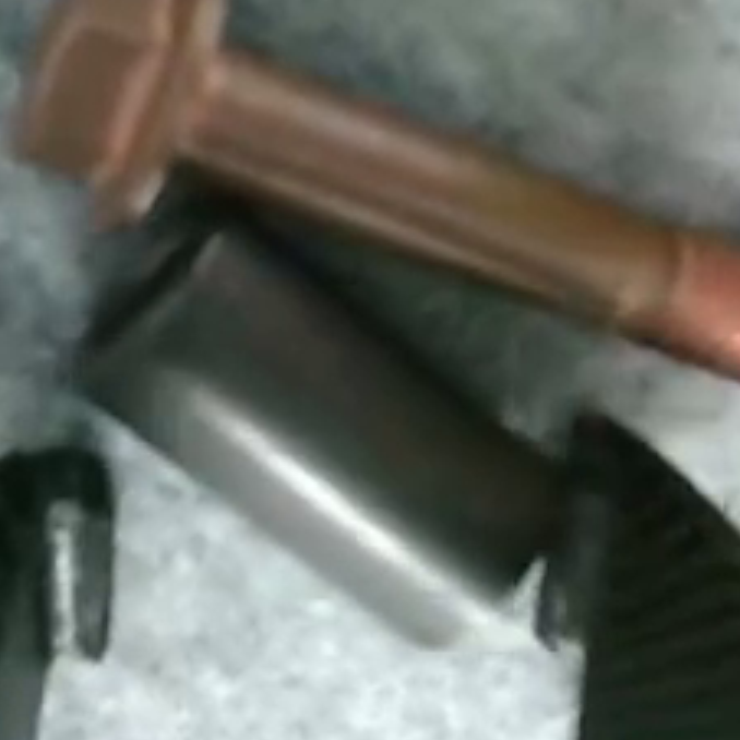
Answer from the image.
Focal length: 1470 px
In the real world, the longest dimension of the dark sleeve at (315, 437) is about 3.3 centimetres.
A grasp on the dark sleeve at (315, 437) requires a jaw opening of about 1.5 centimetres.
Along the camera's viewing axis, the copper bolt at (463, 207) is 9.5 centimetres out.
